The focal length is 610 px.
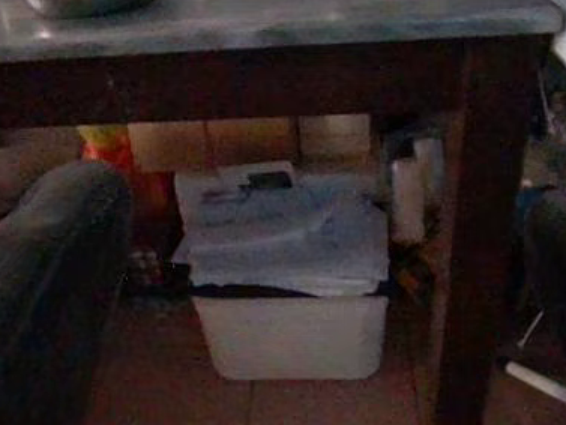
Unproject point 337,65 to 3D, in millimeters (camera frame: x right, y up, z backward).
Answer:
(45, 124, -503)

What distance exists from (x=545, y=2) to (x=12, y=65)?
452 mm

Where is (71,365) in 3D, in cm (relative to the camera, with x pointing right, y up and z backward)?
(-2.6, -1.9, -7.6)

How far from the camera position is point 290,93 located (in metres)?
0.529

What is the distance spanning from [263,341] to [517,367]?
1.385 ft

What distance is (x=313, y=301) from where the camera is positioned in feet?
3.126

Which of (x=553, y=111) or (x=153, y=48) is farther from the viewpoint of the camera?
(x=553, y=111)

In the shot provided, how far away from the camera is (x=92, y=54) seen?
48.8 cm

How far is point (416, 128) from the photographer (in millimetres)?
1148

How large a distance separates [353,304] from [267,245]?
161mm

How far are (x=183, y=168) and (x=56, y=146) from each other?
348mm

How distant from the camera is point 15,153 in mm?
1257

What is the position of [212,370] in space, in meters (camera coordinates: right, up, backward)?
(-0.126, -0.279, -1.107)

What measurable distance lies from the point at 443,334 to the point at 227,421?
0.470 meters

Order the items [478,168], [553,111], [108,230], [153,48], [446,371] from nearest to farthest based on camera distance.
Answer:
1. [108,230]
2. [153,48]
3. [478,168]
4. [446,371]
5. [553,111]

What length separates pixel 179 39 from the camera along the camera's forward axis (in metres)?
0.478

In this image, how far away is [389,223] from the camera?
1.082 metres

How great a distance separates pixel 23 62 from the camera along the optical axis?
0.512 m

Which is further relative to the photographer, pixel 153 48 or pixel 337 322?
pixel 337 322

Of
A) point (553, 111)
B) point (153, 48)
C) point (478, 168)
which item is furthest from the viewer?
point (553, 111)

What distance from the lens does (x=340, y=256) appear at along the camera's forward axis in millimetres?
947

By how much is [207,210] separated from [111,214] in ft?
3.172
